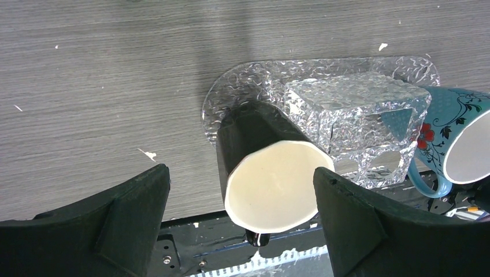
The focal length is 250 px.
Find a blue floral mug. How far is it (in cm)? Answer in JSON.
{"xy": [453, 141], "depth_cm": 20.6}
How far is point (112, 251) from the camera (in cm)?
8.5
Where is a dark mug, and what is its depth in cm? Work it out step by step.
Location: (269, 158)
Opposite edges: (227, 211), (300, 132)
Span in pixels = sqrt((300 - 227)^2 + (211 - 132)^2) = 108 px
Physical span: about 7.7 cm
Distance = focal length * physical span / span in pixels = 250 * 7.7 / 108 = 17.8 cm
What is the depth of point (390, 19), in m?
0.259
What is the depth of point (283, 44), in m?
0.247
